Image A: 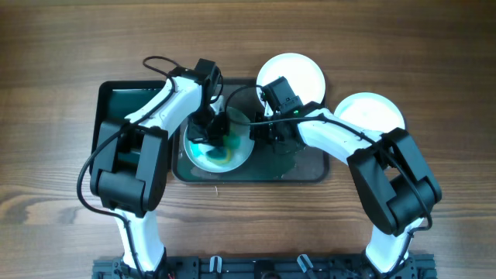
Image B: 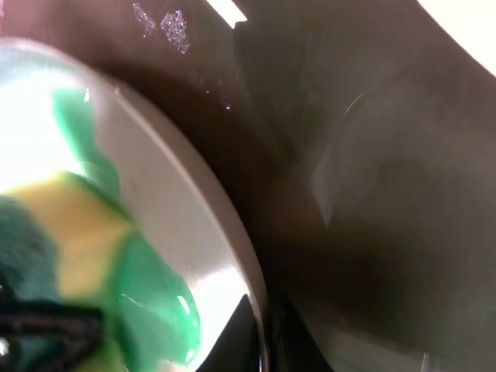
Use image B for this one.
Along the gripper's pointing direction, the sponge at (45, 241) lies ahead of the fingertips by 2 centimeters.
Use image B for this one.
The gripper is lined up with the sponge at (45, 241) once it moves 7 centimeters to the left and 1 centimeter up.
